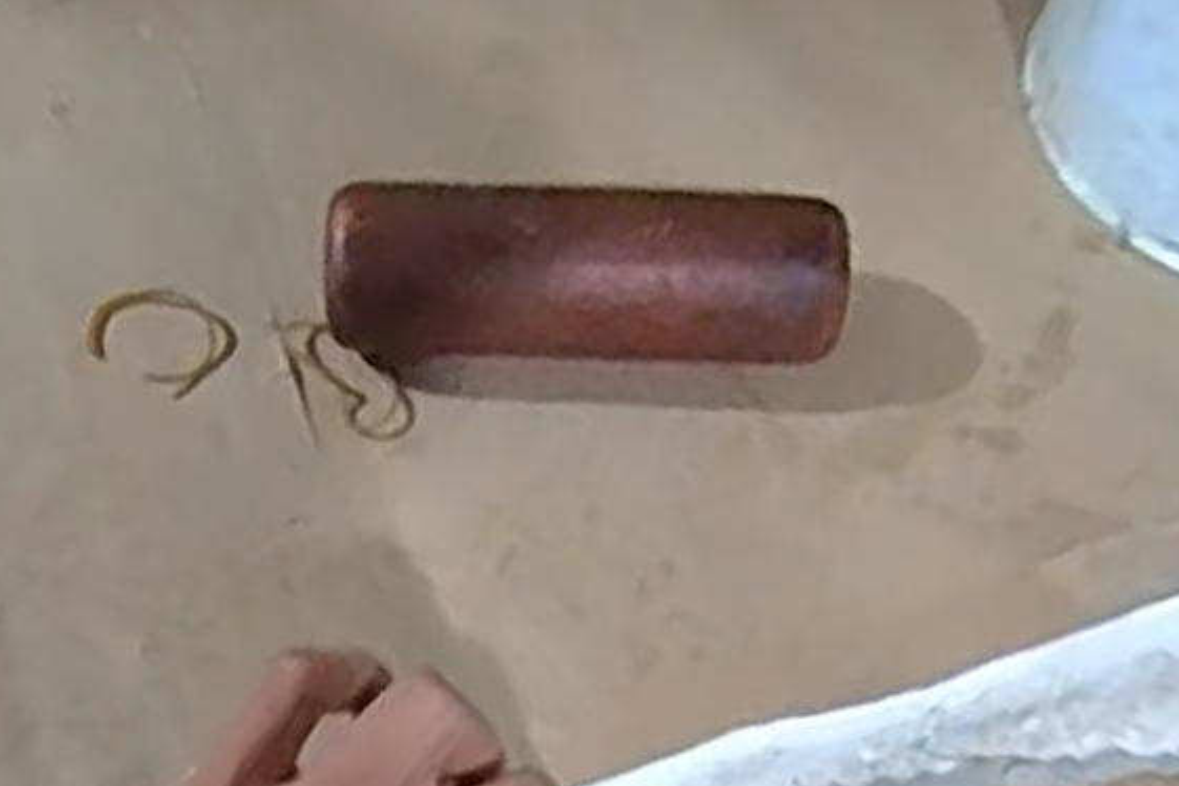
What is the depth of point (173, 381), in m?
0.495
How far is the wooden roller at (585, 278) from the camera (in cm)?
47.9
